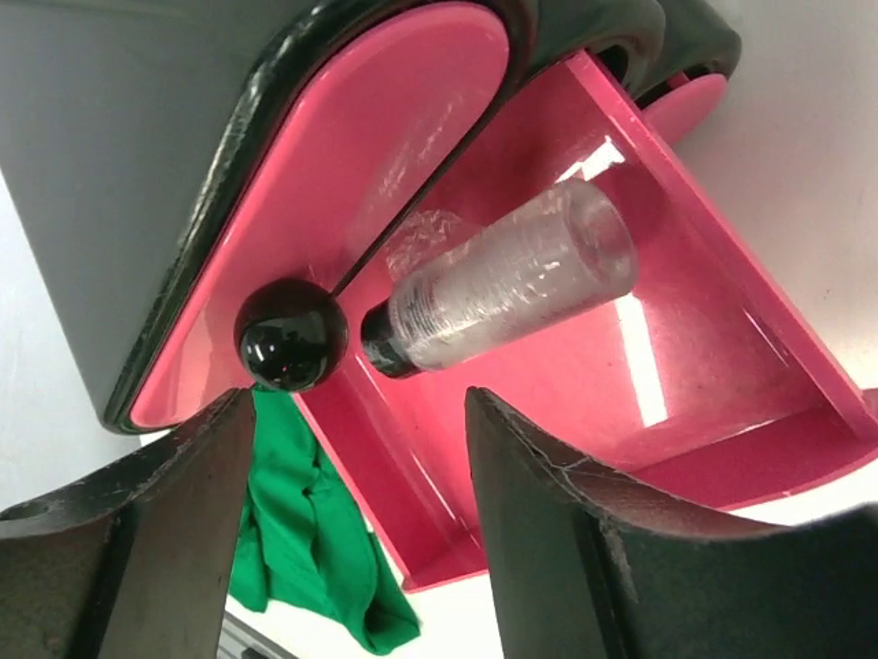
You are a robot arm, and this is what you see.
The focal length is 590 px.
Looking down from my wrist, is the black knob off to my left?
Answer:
Yes
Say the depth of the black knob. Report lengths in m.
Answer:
0.152 m
